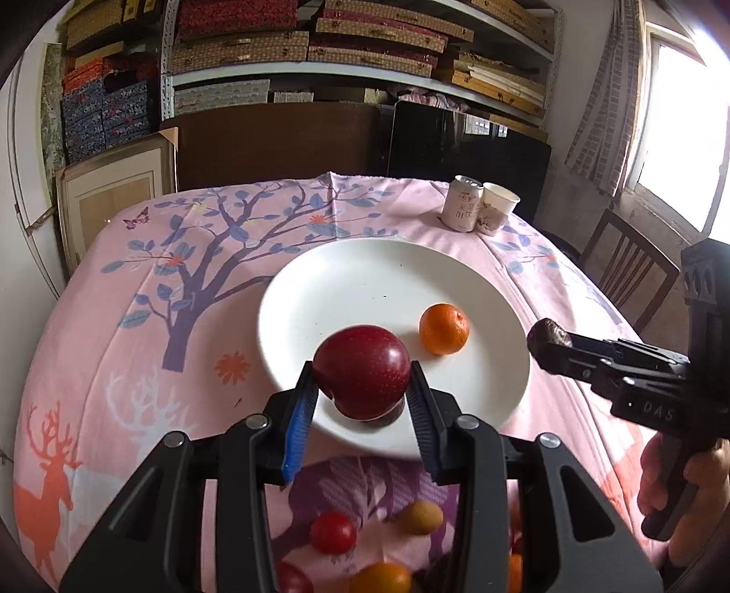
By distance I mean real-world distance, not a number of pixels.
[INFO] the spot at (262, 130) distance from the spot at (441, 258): 94 centimetres
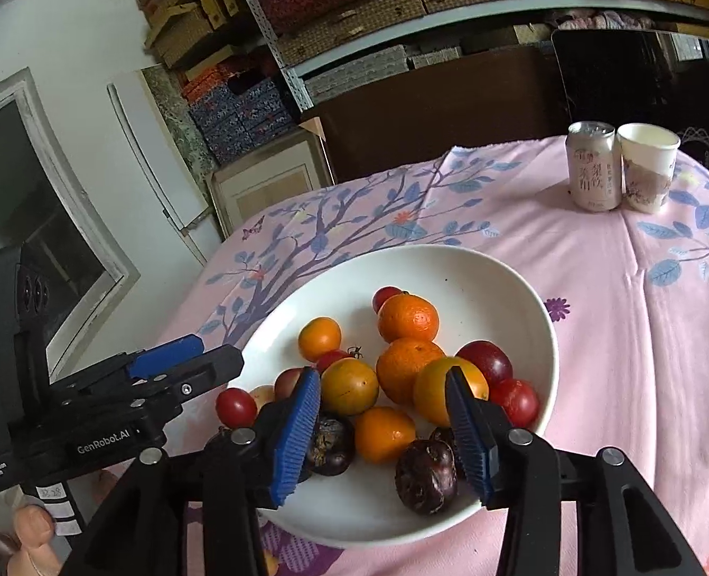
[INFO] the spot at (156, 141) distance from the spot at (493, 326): 155 centimetres
